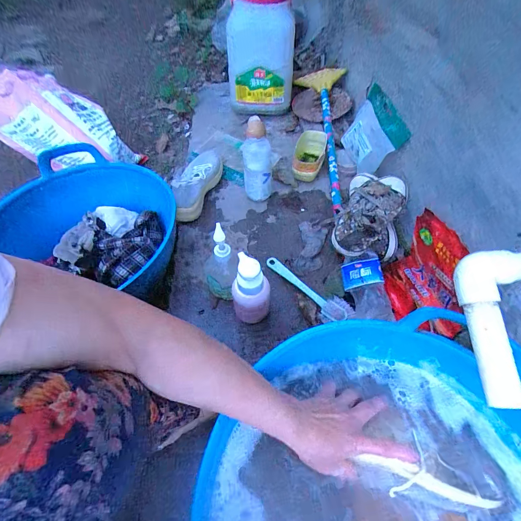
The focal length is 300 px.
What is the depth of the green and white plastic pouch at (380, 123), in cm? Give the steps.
Edge pixels: (346, 152), (395, 107)
Physical size ≈ 17.1 cm
Size in the image = √((395 - 346)² + (152 - 107)²) = 67 px
Distance = focal length · physical size / size in the image = 300 · 17.1 / 67 = 76.6 cm
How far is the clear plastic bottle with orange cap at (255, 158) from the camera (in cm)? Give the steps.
Edge pixels: (257, 115), (257, 201)
Physical size ≈ 20.0 cm
Size in the image = 201 - 115 = 86 px
Distance = focal length · physical size / size in the image = 300 · 20.0 / 86 = 69.8 cm
